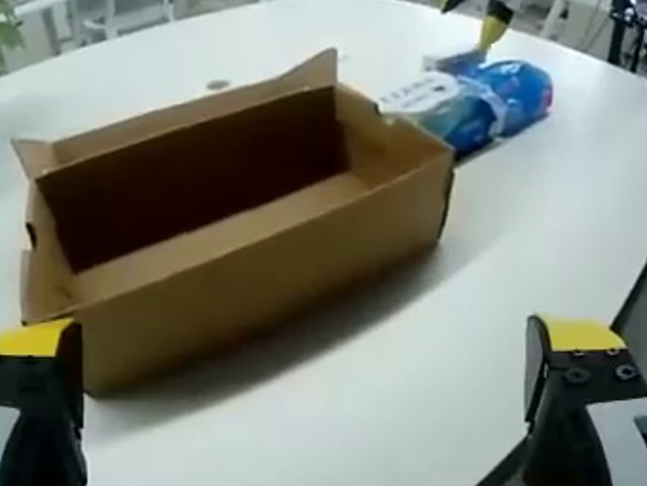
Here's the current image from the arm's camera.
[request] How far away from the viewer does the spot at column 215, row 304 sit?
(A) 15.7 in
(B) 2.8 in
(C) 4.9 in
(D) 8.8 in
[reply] (D) 8.8 in
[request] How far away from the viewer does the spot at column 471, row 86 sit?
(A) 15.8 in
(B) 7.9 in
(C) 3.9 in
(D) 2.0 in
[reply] (A) 15.8 in
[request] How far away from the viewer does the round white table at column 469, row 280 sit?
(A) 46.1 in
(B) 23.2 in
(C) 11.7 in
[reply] (C) 11.7 in
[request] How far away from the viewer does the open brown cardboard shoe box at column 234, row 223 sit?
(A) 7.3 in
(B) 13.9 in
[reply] (B) 13.9 in
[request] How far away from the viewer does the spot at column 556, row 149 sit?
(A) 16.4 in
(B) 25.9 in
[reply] (A) 16.4 in
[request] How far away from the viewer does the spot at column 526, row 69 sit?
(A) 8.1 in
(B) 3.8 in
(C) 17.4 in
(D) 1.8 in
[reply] (C) 17.4 in
